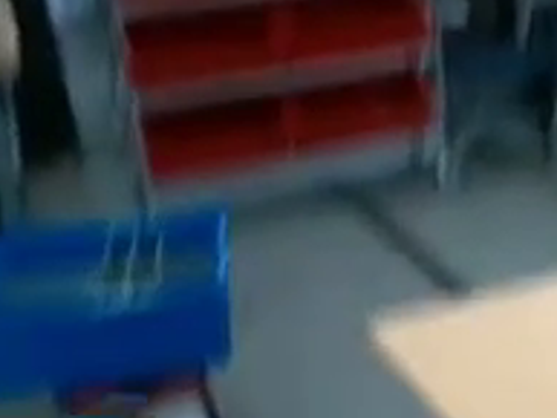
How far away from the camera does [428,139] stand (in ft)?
12.11

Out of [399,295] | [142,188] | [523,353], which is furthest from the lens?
[142,188]

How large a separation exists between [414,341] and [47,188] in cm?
303.1

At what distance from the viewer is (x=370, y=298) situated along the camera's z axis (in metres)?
2.99

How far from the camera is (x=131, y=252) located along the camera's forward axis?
7.513 feet

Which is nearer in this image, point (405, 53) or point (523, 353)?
point (523, 353)

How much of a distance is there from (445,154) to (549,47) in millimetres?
834

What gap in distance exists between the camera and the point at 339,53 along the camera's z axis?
3.50 m

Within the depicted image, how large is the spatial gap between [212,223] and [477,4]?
2143 millimetres

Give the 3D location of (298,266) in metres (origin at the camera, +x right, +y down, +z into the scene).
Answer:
(0.079, 0.205, 3.302)

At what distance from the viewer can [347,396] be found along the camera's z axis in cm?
248.2

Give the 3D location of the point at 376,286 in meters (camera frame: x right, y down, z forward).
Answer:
(0.330, 0.259, 3.076)

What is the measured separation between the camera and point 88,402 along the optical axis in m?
2.26

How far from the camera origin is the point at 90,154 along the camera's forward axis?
4138 millimetres

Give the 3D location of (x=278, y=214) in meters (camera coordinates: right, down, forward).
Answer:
(0.009, 0.026, 3.767)

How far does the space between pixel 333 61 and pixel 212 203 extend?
724 millimetres

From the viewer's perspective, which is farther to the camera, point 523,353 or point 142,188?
point 142,188

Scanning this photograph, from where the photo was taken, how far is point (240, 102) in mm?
3585

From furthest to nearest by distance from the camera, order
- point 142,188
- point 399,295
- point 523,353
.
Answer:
point 142,188, point 399,295, point 523,353

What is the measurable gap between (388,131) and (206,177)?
72.5 cm

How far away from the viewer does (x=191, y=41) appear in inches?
135.61

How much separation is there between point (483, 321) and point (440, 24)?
275.0 centimetres

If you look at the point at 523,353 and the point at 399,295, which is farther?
the point at 399,295
